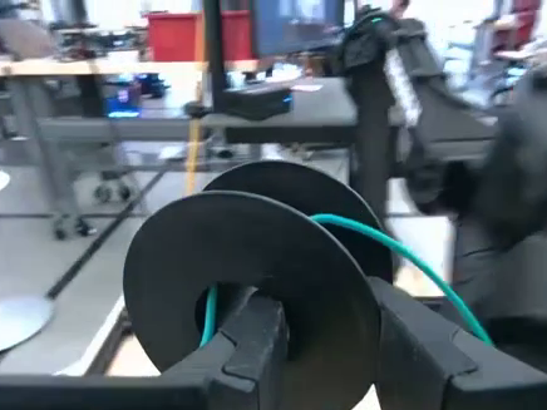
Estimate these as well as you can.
The horizontal offset in the image from the tool tip to the black two-flanged spool located at (256, 282) is 1.6 cm left.
To aim directly at the black two-flanged spool located at (256, 282), the end effector must shift, in its own camera frame, up.
